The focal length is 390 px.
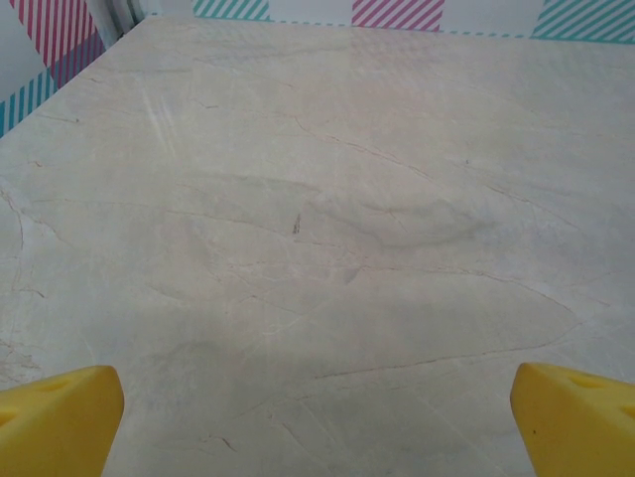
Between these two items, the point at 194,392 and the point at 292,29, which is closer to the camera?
the point at 194,392

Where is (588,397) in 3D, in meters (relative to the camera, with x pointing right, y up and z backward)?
(0.051, -0.029, -0.071)

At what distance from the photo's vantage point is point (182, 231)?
0.209 m

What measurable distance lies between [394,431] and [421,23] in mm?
381

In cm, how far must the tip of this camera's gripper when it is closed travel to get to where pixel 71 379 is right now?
5.3

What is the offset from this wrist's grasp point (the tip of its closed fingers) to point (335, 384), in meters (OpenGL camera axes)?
(0.009, -0.022, -0.062)

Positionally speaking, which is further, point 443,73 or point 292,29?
point 292,29

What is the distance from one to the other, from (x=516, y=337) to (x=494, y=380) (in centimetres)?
2.3

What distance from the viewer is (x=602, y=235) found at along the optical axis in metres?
0.199

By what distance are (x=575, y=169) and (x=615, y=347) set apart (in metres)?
0.117

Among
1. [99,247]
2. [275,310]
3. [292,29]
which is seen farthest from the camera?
[292,29]

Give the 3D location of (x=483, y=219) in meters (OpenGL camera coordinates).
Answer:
(0.092, 0.011, -0.208)

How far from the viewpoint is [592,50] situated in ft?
1.077

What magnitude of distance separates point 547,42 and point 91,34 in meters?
0.451

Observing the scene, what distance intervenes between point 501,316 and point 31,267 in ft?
0.748

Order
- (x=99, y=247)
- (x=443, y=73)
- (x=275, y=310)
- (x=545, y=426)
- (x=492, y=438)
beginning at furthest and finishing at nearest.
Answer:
1. (x=443, y=73)
2. (x=99, y=247)
3. (x=275, y=310)
4. (x=492, y=438)
5. (x=545, y=426)

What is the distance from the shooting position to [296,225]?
20.9 centimetres

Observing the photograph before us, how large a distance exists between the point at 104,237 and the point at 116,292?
0.129 feet

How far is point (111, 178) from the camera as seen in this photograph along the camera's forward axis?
0.781 feet

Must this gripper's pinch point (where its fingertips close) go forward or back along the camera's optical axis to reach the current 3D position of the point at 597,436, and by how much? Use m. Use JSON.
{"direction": "back", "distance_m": 0.026}

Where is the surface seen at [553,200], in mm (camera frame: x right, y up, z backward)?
(135, 22, -216)

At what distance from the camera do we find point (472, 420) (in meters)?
0.144

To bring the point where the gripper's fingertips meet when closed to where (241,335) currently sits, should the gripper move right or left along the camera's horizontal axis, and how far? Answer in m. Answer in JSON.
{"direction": "left", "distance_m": 0.031}

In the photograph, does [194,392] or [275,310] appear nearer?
[194,392]

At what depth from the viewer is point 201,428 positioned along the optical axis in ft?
0.475

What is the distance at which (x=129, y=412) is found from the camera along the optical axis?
0.490ft

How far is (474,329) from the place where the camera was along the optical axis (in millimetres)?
168
